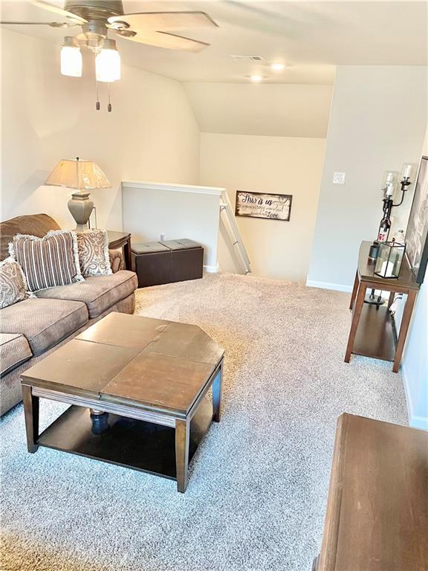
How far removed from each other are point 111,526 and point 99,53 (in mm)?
2323

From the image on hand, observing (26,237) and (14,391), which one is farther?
(26,237)

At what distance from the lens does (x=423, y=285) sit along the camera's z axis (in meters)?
2.68

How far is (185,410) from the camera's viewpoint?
1.67 m

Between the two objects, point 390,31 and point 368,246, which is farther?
point 368,246

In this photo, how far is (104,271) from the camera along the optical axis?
3402 millimetres

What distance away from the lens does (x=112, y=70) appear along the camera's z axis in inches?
86.7

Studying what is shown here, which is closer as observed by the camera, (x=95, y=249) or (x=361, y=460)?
(x=361, y=460)

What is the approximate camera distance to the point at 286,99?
213 inches

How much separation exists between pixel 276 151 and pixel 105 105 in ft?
9.98

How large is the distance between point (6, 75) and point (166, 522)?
10.5 ft

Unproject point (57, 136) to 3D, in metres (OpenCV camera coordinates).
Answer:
(-1.42, -1.36, 3.66)

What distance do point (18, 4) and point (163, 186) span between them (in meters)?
2.57

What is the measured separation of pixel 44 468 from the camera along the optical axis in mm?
1894

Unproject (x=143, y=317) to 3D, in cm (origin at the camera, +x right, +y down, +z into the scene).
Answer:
(-45, 21, 257)

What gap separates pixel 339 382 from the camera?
2744 millimetres

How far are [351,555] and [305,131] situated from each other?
6.03 metres

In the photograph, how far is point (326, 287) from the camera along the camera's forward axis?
182 inches

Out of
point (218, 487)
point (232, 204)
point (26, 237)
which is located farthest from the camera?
point (232, 204)

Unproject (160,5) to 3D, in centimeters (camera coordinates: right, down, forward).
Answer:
(-30, -156, 224)

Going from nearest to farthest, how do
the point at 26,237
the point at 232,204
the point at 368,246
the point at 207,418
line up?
1. the point at 207,418
2. the point at 26,237
3. the point at 368,246
4. the point at 232,204

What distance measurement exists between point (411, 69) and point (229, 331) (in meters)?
2.93

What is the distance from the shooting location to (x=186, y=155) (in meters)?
6.26
